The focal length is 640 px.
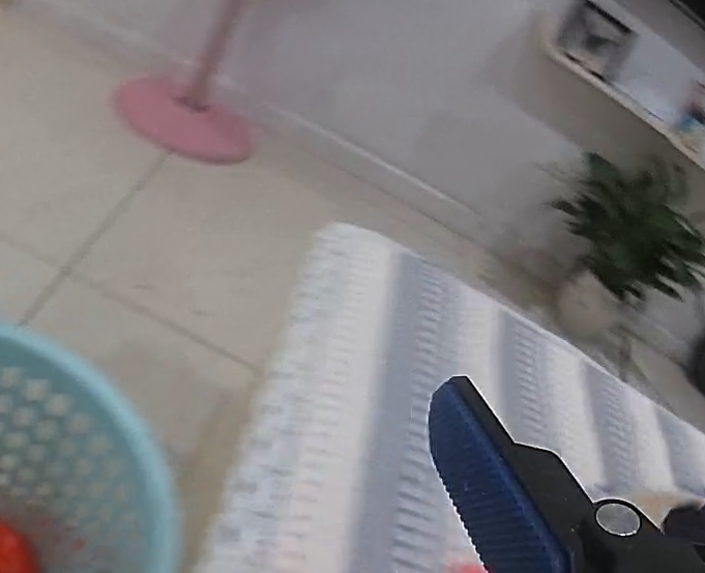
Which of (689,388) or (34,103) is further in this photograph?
(689,388)

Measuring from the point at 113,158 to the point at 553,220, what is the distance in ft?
4.09

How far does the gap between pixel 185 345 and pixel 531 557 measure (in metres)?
0.92

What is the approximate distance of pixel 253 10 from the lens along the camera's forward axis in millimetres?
1562

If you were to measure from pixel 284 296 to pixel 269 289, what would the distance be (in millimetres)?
30

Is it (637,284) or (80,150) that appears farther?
(637,284)

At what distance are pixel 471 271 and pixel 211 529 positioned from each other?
1470 mm

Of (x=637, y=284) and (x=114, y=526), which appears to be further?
(x=637, y=284)

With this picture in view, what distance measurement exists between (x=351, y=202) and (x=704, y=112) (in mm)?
1080

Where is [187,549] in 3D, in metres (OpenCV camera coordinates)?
(-0.092, 0.161, 0.353)

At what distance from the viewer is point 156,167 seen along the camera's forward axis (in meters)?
1.29

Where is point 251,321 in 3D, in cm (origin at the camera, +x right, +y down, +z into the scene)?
(-17.3, 6.1, 108.6)

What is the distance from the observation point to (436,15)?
1.55 metres

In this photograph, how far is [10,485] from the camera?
17.83 inches

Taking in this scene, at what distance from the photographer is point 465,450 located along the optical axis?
102mm

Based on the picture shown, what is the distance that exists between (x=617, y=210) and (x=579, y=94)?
1.101 feet

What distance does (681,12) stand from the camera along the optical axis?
148.1 cm

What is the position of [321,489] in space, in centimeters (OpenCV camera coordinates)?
(-1.4, 11.6, 35.3)

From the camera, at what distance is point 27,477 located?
444 mm

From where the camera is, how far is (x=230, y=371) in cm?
96.8

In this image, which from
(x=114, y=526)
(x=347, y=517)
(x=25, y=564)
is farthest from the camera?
(x=25, y=564)

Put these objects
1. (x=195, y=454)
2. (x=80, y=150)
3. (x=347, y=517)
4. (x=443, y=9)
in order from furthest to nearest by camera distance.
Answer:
1. (x=443, y=9)
2. (x=80, y=150)
3. (x=195, y=454)
4. (x=347, y=517)

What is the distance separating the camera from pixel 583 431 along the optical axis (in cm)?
55.9
